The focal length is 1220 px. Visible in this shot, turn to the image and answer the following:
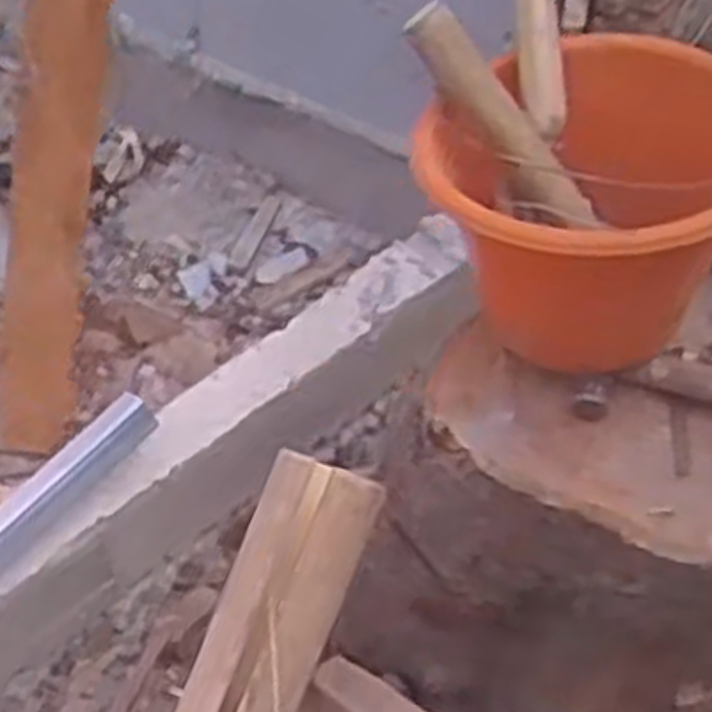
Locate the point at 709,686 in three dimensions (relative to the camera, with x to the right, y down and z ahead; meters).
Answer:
(0.392, 0.367, 1.354)

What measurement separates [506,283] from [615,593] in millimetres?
258

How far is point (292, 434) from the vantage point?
1422 millimetres

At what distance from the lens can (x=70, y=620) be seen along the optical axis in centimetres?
135.0

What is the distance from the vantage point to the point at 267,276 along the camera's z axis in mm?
1647

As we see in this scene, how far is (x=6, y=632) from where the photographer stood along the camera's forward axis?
1.32 meters

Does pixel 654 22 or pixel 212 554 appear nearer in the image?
pixel 212 554

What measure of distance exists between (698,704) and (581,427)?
57.1cm

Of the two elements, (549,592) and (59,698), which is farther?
(59,698)

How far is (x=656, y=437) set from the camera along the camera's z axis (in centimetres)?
94.4

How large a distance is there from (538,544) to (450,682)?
39.0cm

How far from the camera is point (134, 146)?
178.8 centimetres

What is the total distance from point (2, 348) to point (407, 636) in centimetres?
64.2

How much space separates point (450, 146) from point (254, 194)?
2.986 ft

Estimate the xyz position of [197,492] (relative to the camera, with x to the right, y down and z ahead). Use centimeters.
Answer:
(-18.0, 15.5, 137.1)

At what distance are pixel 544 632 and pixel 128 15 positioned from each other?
1.06 m

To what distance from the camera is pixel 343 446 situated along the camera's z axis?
1.51m

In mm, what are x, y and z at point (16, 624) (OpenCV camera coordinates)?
(-378, 299, 1323)

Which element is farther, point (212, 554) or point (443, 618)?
point (212, 554)

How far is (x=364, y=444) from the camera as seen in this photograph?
1542 mm

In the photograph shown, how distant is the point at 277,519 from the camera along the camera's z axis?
2.259 feet

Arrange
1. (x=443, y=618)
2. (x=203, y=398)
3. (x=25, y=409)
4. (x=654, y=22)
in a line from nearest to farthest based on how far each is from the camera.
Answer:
(x=443, y=618) < (x=203, y=398) < (x=25, y=409) < (x=654, y=22)

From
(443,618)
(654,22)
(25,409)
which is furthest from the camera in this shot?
(654,22)
